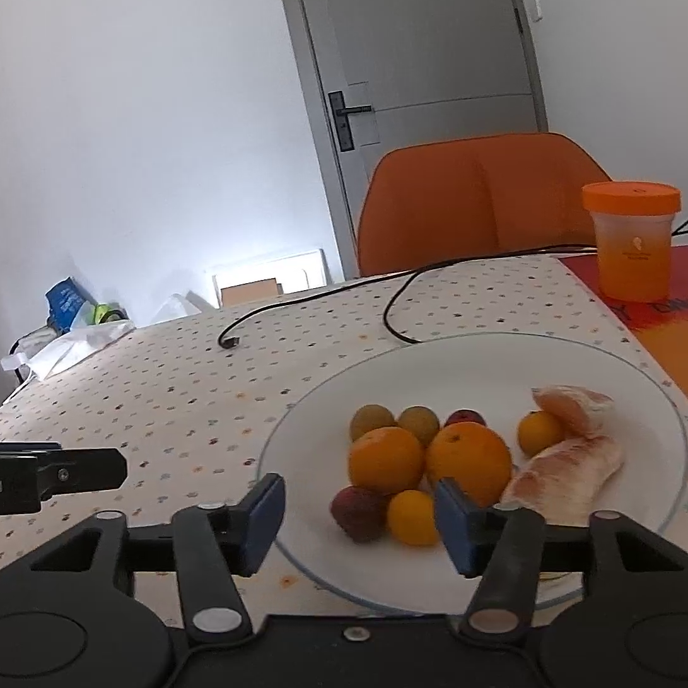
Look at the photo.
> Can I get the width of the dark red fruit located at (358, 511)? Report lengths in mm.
26 mm
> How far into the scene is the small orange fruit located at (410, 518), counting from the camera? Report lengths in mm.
194 mm
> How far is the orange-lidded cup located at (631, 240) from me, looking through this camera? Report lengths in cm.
36.5 cm
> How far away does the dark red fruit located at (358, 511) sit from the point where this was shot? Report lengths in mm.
202 mm
